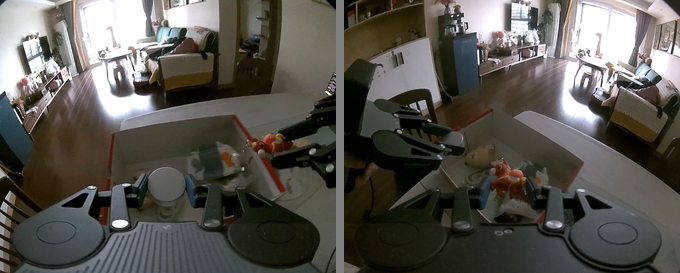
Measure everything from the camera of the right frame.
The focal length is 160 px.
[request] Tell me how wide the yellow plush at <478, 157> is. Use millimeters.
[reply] 51 millimeters
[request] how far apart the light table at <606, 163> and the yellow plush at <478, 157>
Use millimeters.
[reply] 391 millimeters
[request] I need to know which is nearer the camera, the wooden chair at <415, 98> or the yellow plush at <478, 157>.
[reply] the yellow plush
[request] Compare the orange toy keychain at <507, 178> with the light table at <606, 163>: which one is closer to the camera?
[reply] the orange toy keychain
